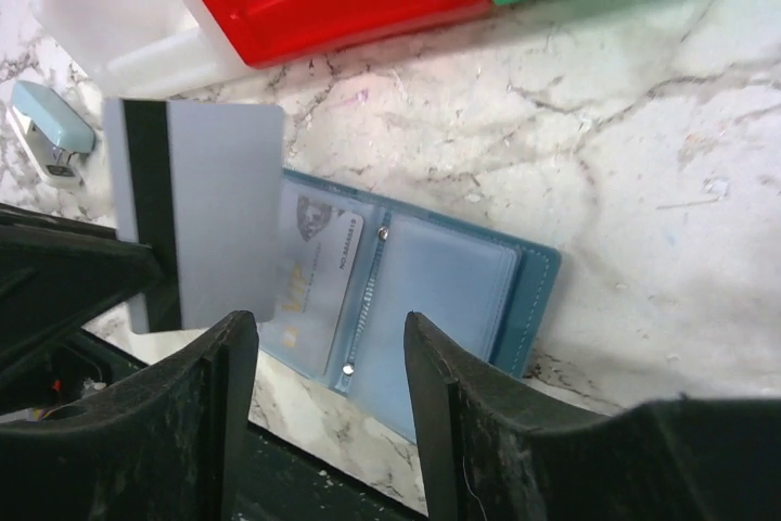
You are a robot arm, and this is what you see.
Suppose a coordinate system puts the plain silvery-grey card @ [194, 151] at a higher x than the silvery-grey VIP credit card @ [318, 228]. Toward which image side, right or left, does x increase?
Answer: left
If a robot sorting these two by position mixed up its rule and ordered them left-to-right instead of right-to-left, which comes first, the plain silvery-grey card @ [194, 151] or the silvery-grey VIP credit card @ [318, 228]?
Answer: the plain silvery-grey card
